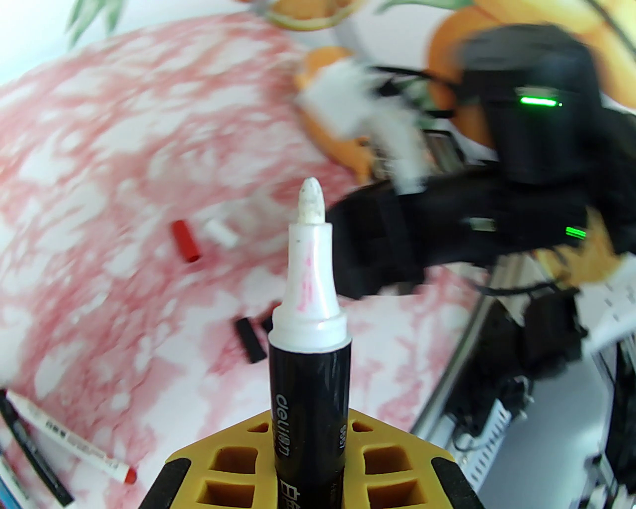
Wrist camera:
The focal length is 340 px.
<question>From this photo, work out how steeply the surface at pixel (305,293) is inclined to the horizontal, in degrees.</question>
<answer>32°</answer>
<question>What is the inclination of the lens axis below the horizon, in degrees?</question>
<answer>52°</answer>
